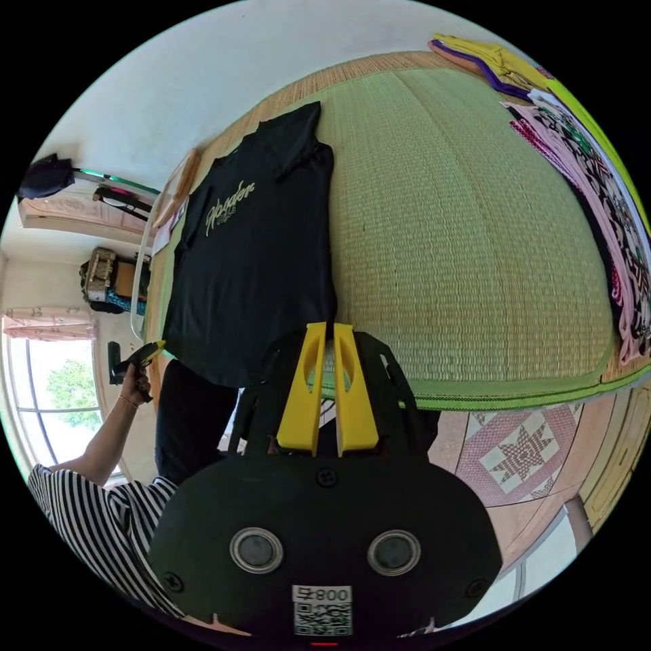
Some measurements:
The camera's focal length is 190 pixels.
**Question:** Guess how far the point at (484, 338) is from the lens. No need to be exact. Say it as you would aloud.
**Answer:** one hundred eighty-one millimetres

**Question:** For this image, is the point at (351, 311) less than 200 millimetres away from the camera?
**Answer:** no

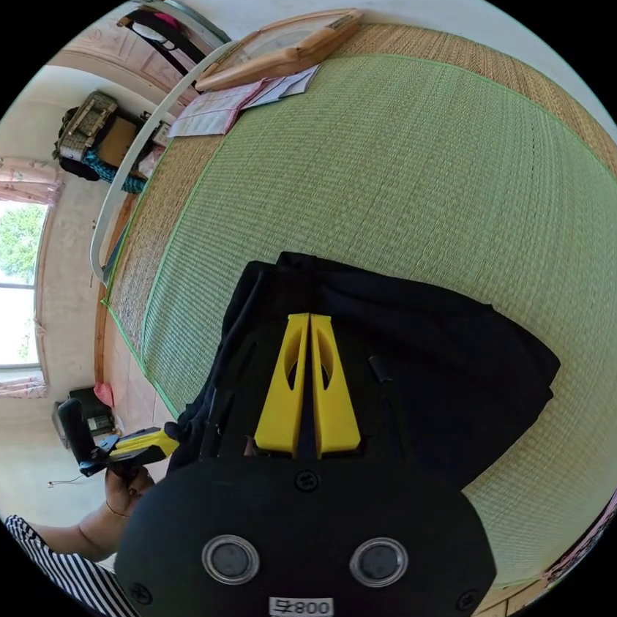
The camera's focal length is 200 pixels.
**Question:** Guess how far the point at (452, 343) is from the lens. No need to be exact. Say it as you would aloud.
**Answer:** one hundred sixty-eight millimetres

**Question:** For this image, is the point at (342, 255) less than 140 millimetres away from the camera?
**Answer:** no

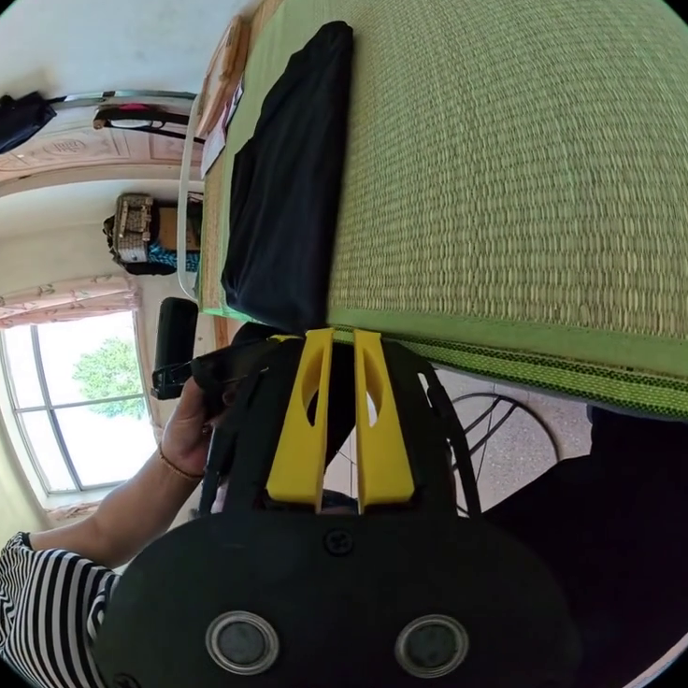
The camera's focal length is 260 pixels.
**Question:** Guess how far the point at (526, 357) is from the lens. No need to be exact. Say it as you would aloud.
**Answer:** one hundred twenty-eight millimetres

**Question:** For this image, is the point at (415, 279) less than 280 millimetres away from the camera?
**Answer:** yes

